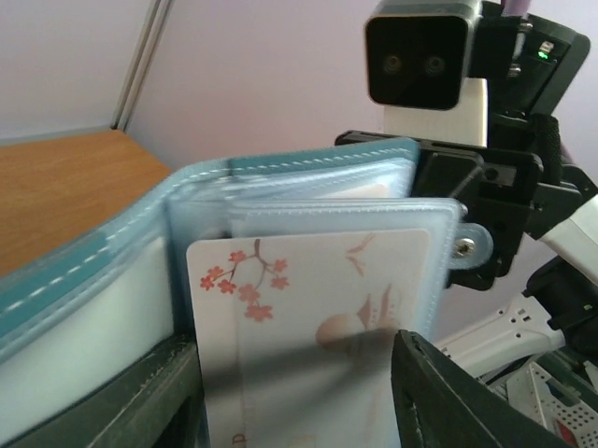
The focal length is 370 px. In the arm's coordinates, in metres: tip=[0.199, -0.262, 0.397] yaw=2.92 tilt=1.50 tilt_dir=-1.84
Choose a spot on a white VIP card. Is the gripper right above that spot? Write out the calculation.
White VIP card: pixel (316, 305)
Spot straight below the gripper: (298, 350)
Error right in the image ~ -0.005 m, ignoring height (the point only appears right of the landing spot because of the viewpoint)
Error up in the image ~ -0.001 m
Image right, in the arm's axes = (cos(yaw), sin(yaw)) = (cos(2.92), sin(2.92)) = (-0.976, 0.220)
Image up, in the arm's axes = (-sin(yaw), cos(yaw)) = (-0.220, -0.976)
Move = error right * image right + error up * image up = -0.005 * (-0.976, 0.220) + (-0.001) * (-0.220, -0.976) = (0.005, 0.000) m
Goal = tip + move = (0.199, -0.262) + (0.005, 0.000) = (0.204, -0.262) m
Distance to move = sqrt(0.005**2 + 0.000**2) = 0.005 m
Lined up (within 0.02 m)? 0.005 < 0.02, so yes
